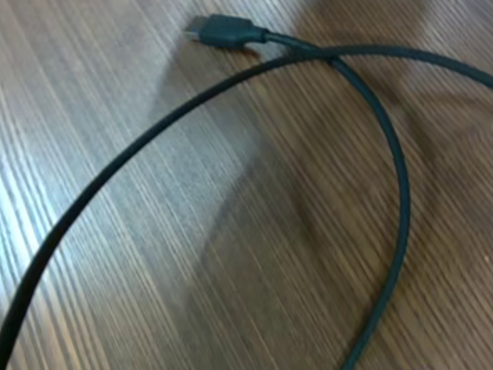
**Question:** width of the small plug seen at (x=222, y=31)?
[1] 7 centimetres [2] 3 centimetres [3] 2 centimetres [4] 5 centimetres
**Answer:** 3

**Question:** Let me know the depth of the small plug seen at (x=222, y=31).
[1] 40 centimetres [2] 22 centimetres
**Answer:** 2

